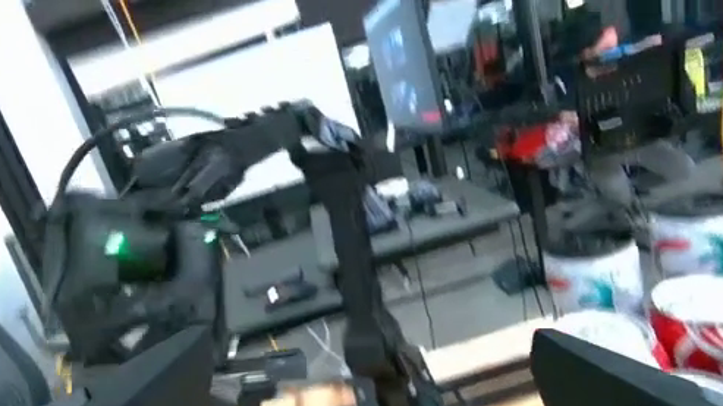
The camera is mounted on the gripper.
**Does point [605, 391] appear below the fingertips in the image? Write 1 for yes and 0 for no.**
1

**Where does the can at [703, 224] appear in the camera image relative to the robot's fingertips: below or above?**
above

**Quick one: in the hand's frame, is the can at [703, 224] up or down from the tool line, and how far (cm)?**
down 2.7 cm

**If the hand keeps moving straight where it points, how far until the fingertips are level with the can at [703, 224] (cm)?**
19.5 cm

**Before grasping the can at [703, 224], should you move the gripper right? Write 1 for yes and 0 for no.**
1

